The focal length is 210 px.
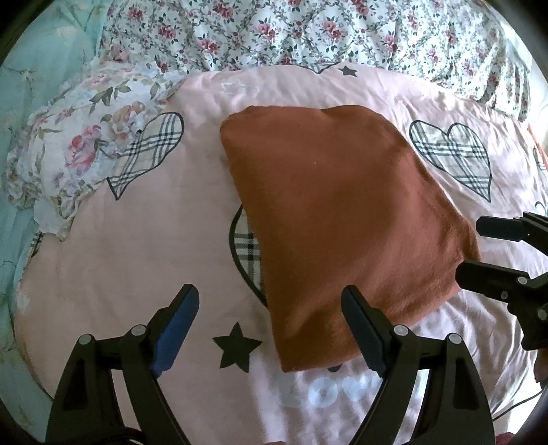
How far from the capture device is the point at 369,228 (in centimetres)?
17.4

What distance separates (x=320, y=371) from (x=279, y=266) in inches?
4.19

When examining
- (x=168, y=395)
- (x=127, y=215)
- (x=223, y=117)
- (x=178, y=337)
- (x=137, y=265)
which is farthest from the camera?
(x=223, y=117)

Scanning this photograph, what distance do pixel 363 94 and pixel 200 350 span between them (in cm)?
47.5

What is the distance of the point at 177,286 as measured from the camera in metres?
0.209

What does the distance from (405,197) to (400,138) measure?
105 mm

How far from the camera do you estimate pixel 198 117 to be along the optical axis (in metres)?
0.327

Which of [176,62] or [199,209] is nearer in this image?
[199,209]

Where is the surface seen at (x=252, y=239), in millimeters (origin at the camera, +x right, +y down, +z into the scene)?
(-19, 9, 230)

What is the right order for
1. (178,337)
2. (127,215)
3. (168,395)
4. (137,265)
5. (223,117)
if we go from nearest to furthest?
1. (178,337)
2. (168,395)
3. (137,265)
4. (127,215)
5. (223,117)

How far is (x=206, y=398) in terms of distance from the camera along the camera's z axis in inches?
5.91

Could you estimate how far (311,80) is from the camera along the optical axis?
0.341 m

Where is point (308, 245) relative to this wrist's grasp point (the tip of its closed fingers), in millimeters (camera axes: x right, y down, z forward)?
(32, -24, 42)

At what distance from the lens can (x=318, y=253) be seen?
169 mm

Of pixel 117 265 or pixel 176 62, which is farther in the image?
pixel 176 62

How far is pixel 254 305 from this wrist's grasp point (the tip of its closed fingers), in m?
0.075

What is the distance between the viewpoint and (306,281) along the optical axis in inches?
6.38

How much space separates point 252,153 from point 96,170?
1.104 ft

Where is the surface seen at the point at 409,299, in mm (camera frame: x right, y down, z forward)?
(124, 60, 152)

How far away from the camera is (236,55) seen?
0.357 meters

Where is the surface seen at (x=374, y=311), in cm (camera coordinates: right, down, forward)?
(5.0, 3.9, 8.9)

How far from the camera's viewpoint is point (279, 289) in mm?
165

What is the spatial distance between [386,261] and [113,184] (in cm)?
42.1

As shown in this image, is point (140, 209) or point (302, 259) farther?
point (140, 209)

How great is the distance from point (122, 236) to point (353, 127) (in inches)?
13.82

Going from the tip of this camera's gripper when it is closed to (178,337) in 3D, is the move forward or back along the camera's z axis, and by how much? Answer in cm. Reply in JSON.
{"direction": "back", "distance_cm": 4.9}

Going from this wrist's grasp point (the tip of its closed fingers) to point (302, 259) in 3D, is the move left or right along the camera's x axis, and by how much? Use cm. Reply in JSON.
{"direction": "right", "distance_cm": 2.6}
